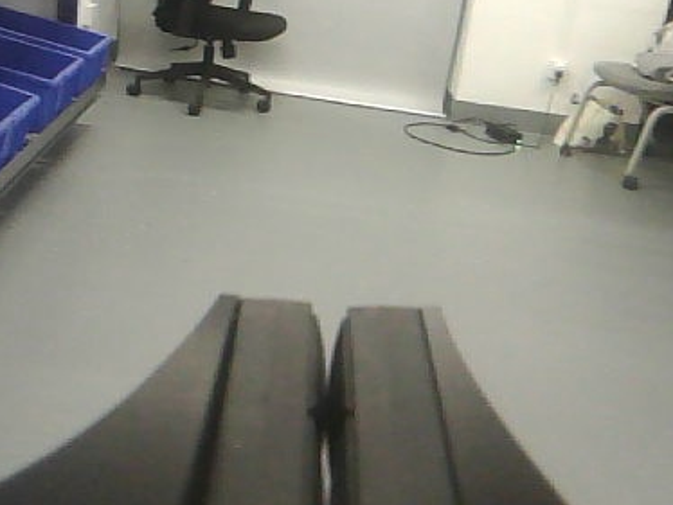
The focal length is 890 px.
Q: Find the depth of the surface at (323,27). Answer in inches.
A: The camera sees the surface at (323,27) at a depth of 169.1 inches.
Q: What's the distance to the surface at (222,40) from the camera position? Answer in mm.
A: From the lens, the surface at (222,40) is about 3908 millimeters away.
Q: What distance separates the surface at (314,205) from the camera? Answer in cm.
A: The surface at (314,205) lies at roughly 288.7 centimeters from the camera.
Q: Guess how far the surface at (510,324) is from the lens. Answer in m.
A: From the viewpoint of this photo, the surface at (510,324) is 2.262 meters away.
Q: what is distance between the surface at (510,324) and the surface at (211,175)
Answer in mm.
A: The distance of the surface at (510,324) from the surface at (211,175) is about 1243 millimeters.
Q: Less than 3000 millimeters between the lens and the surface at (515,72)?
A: no
